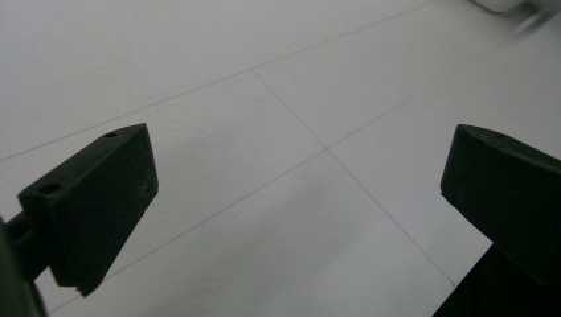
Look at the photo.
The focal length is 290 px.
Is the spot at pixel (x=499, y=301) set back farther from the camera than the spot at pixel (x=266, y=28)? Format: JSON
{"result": false}
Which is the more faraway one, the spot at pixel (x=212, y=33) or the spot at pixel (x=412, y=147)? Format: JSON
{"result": "spot at pixel (x=212, y=33)"}
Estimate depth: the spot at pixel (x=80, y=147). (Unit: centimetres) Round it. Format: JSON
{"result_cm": 17}
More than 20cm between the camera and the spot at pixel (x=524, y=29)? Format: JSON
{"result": true}
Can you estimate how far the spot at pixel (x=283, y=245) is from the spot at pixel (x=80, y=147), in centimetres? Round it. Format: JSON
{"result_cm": 13}
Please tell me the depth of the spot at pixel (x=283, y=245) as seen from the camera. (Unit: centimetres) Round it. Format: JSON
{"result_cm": 16}
